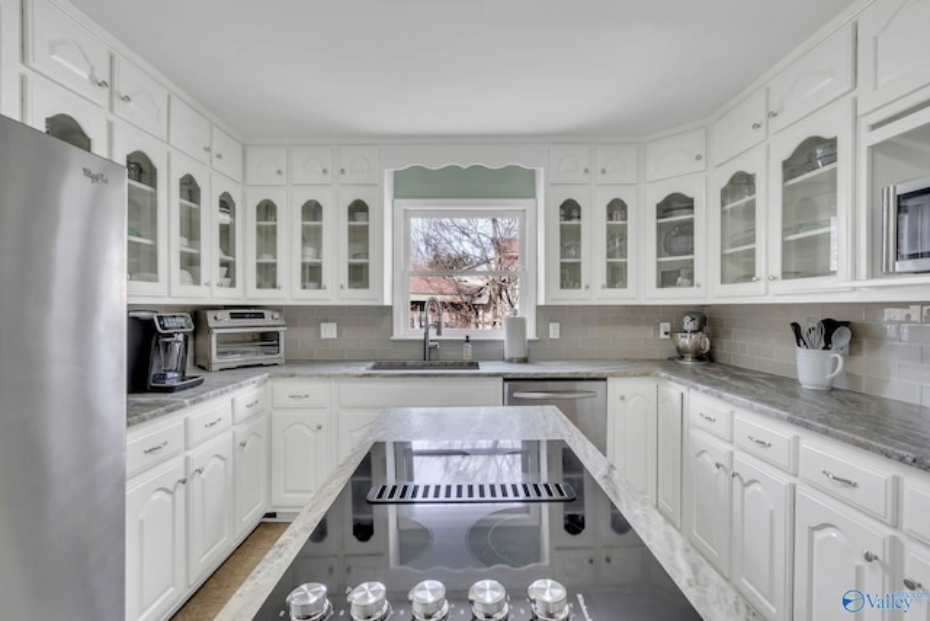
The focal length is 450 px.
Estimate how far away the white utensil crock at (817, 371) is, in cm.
202.7
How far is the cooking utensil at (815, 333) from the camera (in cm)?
203.4
